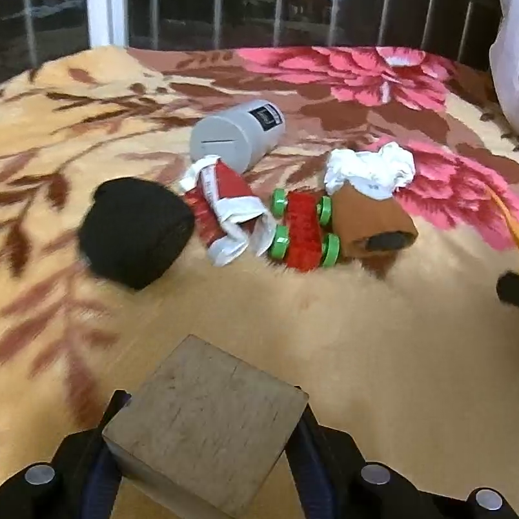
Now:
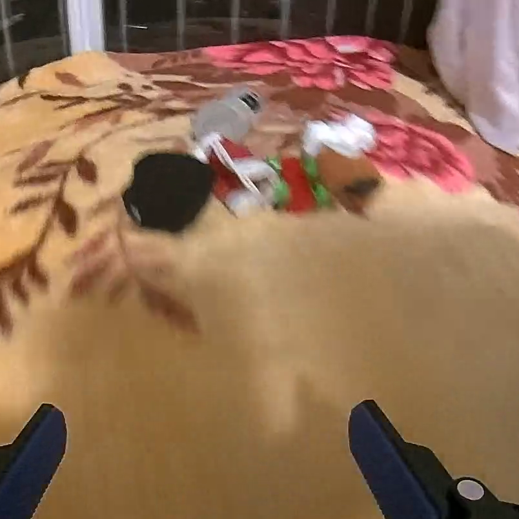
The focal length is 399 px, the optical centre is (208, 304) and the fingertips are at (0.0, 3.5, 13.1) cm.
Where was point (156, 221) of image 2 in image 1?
[108, 271]
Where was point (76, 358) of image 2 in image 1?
out of view
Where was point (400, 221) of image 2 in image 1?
[429, 288]
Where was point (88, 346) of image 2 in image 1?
out of view
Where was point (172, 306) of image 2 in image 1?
[93, 389]
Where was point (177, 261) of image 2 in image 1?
[122, 327]
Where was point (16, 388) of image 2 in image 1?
out of view
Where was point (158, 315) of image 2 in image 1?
[74, 400]
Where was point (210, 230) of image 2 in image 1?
[179, 286]
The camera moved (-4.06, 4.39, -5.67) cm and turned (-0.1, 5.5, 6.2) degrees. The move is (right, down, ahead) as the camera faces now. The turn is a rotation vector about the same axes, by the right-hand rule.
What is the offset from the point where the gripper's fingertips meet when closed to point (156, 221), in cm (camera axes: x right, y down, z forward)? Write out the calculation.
In image 1: (108, 271)
Lens distortion: small
With the camera's turn undone = (108, 271) rotated by (0.1, -5.5, -6.2) degrees = (63, 283)
Shift in x = 63 - 156 = -93 px
Pixels from centre = 63 - 208 = -145 px
Depth = (focal length × move right - pixels from centre × move ahead) / shift = (399 × (-4.06) - (-145) × (-5.67)) / (-93) = (-1619.94 - 822.15) / (-93) = -2442.09 / (-93) = 26.3 cm
Right of the camera ≈ -3.5 cm
Down from the camera ≈ -5.6 cm
From the fingertips = (right, down, depth) - fingertips = (-3.5, -5.6, 26.3) - (0.0, 3.5, 13.1) = (-3.5, -9.1, 13.2) cm
Would the fingertips close on that exact spot? no
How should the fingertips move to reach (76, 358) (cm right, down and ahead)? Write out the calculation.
In image 1: out of view, so can't triangulate
Depth by eye ≈ 17.8 cm
Right of the camera ≈ -6.2 cm
Down from the camera ≈ 2.5 cm
From the fingertips = (right, down, depth) - fingertips = (-6.2, 2.5, 17.8) - (0.0, 3.5, 13.1) = (-6.2, -1.0, 4.7) cm
Would the fingertips close on that exact spot? no
